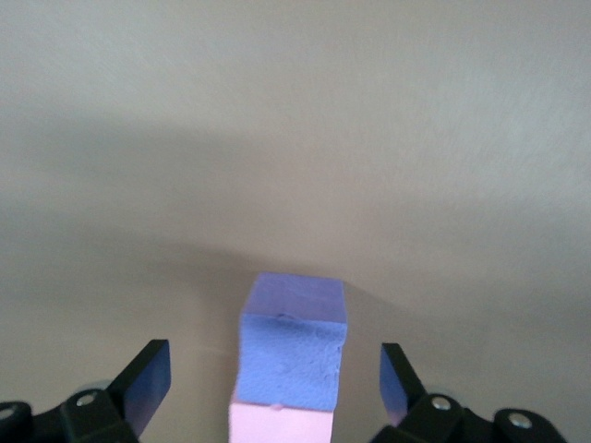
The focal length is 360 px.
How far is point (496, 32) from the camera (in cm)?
20.2
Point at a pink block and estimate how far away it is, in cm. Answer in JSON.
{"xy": [280, 426], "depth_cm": 19.6}
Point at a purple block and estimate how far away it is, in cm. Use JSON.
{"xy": [293, 343], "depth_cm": 18.3}
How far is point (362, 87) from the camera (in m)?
0.21
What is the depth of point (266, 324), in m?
0.18
